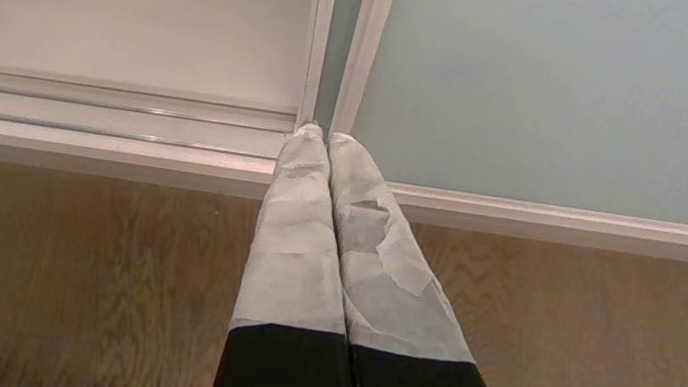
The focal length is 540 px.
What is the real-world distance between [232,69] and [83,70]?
194mm

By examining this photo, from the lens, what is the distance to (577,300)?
0.752 meters

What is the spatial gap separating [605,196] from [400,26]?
0.367m

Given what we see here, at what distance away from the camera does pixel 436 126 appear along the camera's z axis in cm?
54.9

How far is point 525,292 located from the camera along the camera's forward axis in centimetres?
74.2

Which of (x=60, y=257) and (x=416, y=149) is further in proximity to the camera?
(x=60, y=257)

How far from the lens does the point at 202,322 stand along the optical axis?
65.4 cm

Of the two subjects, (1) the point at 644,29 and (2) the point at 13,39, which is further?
(2) the point at 13,39

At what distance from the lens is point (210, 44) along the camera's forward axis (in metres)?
0.710

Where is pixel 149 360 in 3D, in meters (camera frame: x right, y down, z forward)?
(-0.232, 0.199, 0.627)

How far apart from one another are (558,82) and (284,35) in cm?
38.6

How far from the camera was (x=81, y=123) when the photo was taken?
64.8 cm

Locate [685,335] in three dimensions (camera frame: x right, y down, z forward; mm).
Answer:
(433, 181, 763)

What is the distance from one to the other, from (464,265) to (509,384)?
0.492 feet

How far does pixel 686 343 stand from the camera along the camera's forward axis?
2.490 feet

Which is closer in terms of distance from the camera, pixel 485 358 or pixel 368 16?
pixel 368 16

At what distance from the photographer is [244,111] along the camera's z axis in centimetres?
69.1
